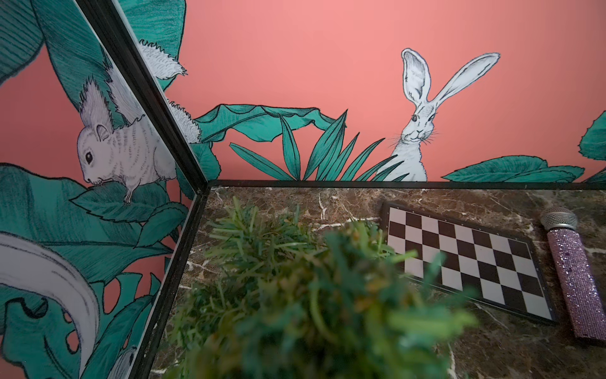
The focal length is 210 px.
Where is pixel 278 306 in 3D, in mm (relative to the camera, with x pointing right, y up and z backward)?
(-7, -44, -82)

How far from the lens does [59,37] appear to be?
0.265 metres

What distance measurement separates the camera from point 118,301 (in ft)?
1.144

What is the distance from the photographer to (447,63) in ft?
1.205

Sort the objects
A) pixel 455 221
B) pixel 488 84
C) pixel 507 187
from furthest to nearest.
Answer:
pixel 507 187 > pixel 455 221 > pixel 488 84

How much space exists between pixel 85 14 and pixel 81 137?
160mm

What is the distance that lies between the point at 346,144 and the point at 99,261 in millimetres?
488

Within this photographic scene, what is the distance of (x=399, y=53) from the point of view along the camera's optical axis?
1.170 feet

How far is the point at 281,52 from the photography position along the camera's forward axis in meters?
0.358

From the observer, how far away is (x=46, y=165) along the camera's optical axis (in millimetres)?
250

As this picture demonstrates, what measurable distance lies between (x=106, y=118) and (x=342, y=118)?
41.0 cm

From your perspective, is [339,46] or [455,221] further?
[455,221]

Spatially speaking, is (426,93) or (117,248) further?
(426,93)

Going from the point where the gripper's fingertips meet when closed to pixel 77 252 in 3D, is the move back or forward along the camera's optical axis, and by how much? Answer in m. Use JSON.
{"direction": "forward", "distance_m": 0.190}

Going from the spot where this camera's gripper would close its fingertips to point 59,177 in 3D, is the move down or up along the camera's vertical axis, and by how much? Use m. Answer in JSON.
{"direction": "up", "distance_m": 0.058}

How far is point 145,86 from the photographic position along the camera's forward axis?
37.3cm

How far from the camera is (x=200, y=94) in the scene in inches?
16.25

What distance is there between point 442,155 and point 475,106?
12.2 cm

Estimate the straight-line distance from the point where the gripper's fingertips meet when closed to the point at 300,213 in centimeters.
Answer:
40.7

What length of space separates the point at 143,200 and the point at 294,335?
446 millimetres

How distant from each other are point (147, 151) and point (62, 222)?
0.182 m

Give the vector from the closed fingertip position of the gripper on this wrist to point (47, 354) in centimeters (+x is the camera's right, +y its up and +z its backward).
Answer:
(-29.8, -14.1, -15.7)

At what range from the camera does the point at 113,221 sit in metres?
0.340

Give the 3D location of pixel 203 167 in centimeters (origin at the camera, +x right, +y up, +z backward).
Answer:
(-24.8, 4.0, -55.8)

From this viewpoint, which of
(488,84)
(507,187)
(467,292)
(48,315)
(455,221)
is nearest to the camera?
(48,315)

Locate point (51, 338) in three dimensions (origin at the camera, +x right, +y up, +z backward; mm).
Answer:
(-296, -174, -255)
